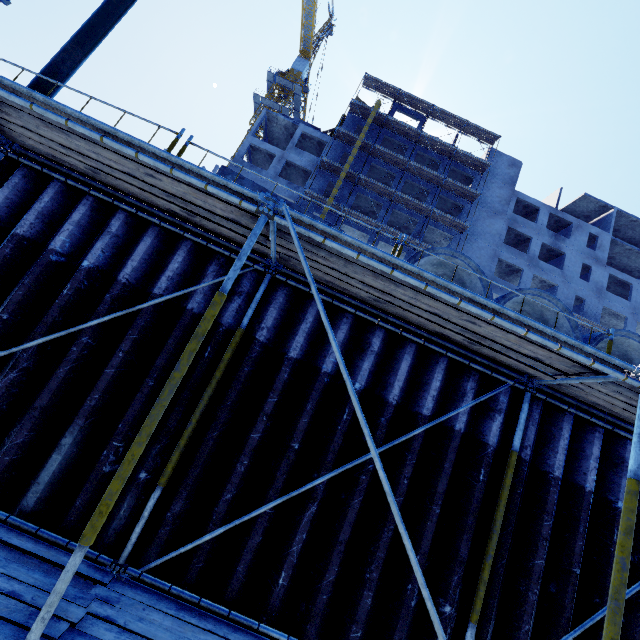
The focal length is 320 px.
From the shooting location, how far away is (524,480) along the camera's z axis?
438cm

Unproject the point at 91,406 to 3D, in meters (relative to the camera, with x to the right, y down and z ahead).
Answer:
(-2.78, 1.05, 3.90)

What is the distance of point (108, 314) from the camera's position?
4199mm

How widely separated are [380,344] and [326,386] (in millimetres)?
973

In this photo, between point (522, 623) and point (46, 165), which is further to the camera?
point (46, 165)

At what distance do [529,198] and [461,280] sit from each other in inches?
1489

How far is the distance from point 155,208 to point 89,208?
838mm

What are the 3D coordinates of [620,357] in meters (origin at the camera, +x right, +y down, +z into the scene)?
(5.83, 0.73, 6.21)

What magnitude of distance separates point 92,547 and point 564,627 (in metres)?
5.79

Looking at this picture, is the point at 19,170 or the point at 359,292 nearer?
the point at 359,292

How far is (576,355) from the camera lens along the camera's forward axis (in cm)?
304

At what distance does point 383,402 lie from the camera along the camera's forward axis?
4.39 m

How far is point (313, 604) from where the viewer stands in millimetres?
3727

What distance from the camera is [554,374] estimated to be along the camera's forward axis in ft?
13.4

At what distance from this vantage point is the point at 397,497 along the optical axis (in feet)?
13.4

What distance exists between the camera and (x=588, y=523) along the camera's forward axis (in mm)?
4453

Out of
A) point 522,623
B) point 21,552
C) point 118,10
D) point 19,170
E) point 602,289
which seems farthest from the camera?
point 602,289

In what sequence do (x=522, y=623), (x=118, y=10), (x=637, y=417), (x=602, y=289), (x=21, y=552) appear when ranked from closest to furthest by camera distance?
(x=637, y=417)
(x=21, y=552)
(x=522, y=623)
(x=118, y=10)
(x=602, y=289)

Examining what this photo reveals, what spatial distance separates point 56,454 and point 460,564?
16.6ft

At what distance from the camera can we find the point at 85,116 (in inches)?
117

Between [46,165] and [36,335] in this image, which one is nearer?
[36,335]

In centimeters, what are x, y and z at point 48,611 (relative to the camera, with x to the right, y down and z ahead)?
(-180, 193, 212)

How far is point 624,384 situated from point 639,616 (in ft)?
10.7
